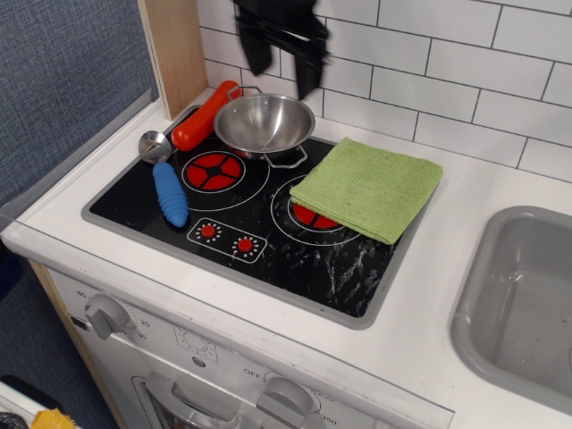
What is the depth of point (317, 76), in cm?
46.5
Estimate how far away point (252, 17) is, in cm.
46.1
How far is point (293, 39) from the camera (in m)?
0.443
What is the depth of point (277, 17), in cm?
42.0
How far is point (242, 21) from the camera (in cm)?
45.9
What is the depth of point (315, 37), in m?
0.413
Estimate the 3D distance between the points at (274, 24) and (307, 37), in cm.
3.1
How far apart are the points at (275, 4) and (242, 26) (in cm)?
5.4
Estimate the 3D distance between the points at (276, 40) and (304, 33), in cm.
4.1
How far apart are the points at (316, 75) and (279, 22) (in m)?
0.060
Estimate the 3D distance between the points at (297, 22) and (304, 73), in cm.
3.9
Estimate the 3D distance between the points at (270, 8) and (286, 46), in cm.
3.6
